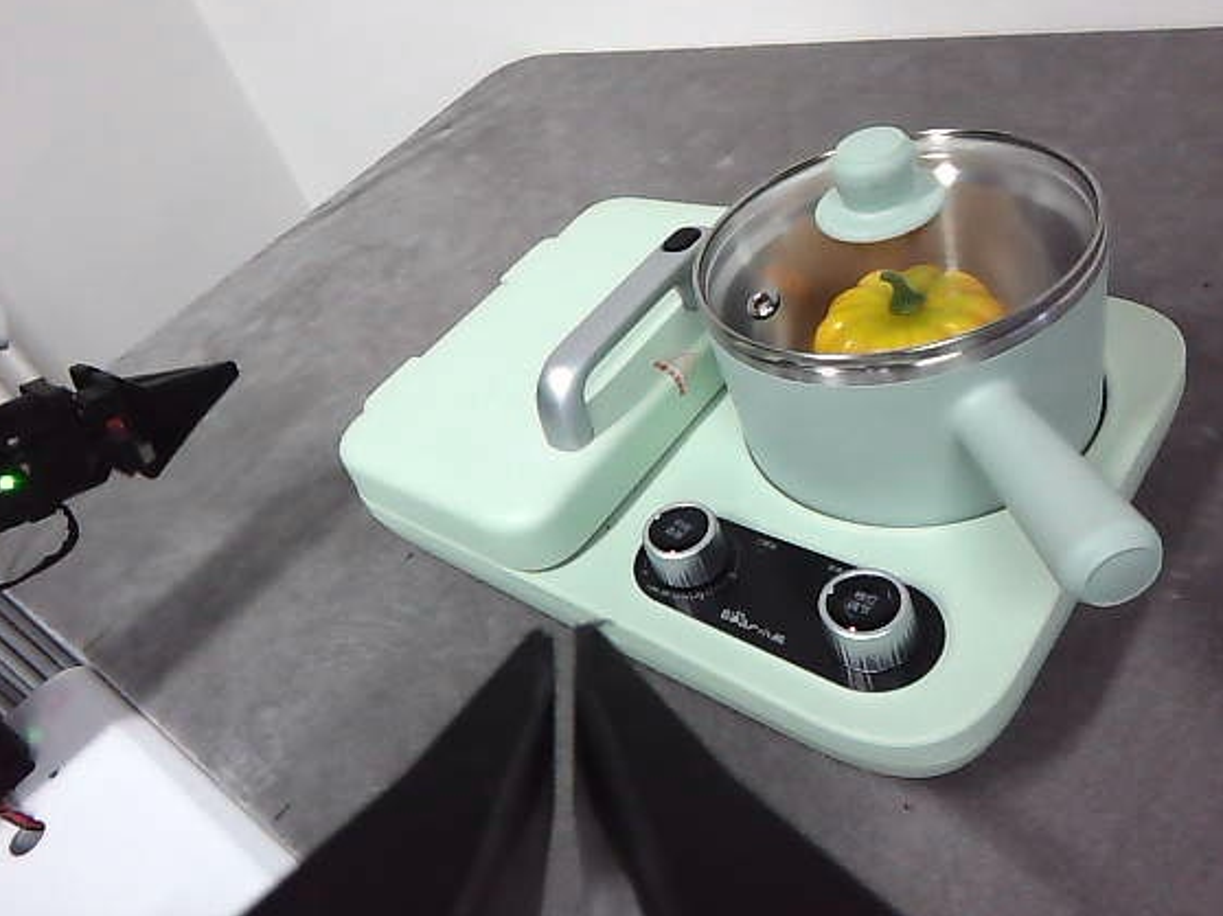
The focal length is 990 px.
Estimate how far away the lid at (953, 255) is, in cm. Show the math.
True size ≈ 15.4 cm
Edge pixels: (700, 255), (1103, 255)
Size in the image = 1103 − 700 = 403 px
Depth = focal length × true size ÷ size in the image = 990 × 15.4 ÷ 403 = 37.8 cm
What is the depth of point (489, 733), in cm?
9.4
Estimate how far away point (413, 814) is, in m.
0.080
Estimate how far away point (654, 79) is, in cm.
95.4
